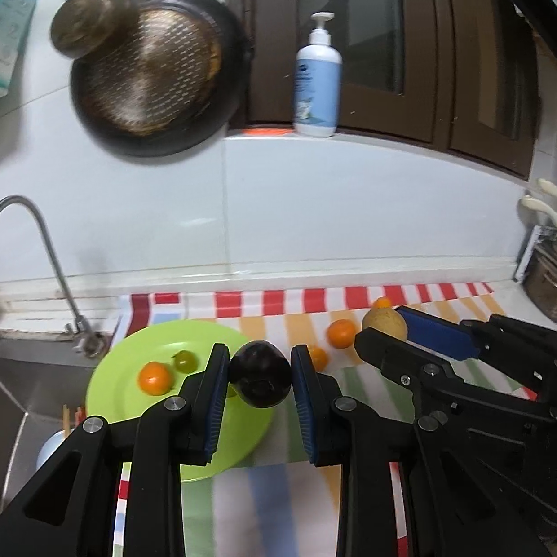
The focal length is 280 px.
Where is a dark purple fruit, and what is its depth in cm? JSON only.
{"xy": [260, 374], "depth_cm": 10.9}
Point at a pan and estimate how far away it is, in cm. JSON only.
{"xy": [155, 76], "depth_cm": 21.7}
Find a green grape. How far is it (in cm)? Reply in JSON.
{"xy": [185, 361], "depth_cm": 30.7}
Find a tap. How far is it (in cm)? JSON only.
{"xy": [50, 248], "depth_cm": 26.1}
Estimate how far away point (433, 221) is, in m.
0.41
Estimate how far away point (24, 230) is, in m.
0.33
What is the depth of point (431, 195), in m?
0.38
